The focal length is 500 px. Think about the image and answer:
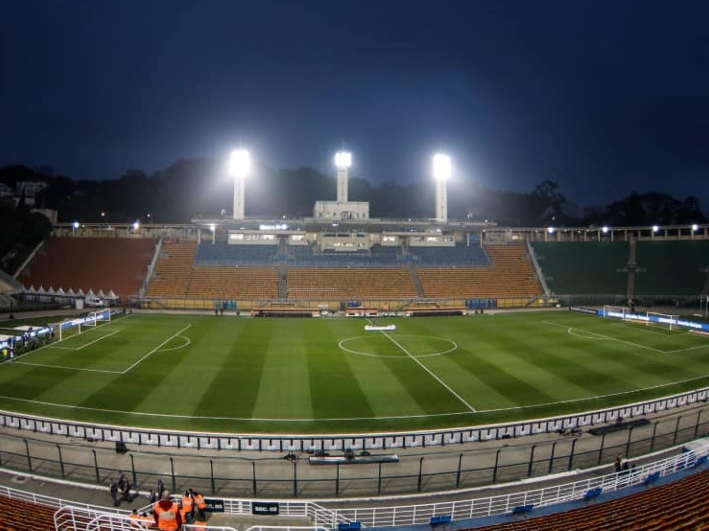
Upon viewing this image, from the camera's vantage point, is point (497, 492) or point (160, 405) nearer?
point (497, 492)

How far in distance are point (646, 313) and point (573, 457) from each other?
1444 inches

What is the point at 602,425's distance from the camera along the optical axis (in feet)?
70.1

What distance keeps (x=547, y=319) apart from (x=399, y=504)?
3797 centimetres

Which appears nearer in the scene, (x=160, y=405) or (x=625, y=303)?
(x=160, y=405)

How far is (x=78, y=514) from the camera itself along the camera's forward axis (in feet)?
43.5

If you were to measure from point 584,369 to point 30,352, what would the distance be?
3501 cm

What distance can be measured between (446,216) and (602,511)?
61973 millimetres

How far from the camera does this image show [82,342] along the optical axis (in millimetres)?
35445

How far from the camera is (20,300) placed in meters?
54.9

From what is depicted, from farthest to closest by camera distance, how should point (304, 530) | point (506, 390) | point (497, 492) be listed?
1. point (506, 390)
2. point (497, 492)
3. point (304, 530)

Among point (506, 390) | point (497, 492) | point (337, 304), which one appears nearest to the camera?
point (497, 492)

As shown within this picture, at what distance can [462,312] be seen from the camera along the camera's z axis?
54.2 metres

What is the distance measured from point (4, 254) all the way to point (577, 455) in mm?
69234

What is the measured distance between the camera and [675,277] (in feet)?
208

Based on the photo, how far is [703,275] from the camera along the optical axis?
62035mm

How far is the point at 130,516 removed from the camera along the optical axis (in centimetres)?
1123

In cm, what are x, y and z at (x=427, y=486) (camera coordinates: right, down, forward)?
(240, 735, 1676)

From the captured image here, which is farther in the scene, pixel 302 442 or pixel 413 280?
pixel 413 280

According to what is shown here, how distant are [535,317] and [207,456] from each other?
1610 inches

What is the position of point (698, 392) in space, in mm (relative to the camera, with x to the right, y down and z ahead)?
(16331, 6085, 24912)

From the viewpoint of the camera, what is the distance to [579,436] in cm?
2012

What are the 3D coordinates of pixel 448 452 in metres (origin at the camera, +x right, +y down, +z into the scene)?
(3.40, 6.91, 18.58)
